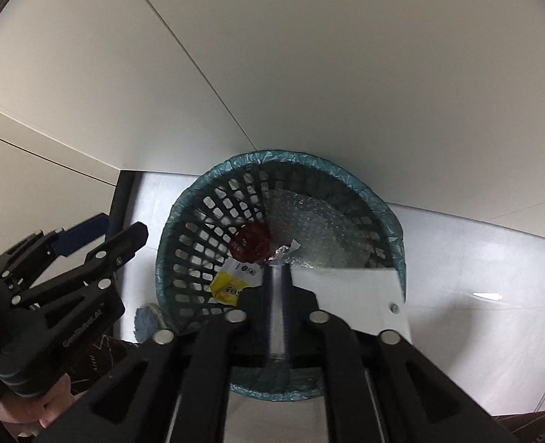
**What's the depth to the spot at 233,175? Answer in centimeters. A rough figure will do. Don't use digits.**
Twenty-six centimetres

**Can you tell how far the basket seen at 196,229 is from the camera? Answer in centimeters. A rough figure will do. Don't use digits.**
Twenty-nine centimetres

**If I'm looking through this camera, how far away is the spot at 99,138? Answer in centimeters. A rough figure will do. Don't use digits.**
Twenty-seven centimetres

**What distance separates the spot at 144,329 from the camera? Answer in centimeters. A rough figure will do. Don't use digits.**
Fifty centimetres

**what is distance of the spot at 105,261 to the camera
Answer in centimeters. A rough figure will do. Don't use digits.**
Ten centimetres

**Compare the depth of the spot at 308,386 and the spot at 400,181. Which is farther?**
The spot at 400,181

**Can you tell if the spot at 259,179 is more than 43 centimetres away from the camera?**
No

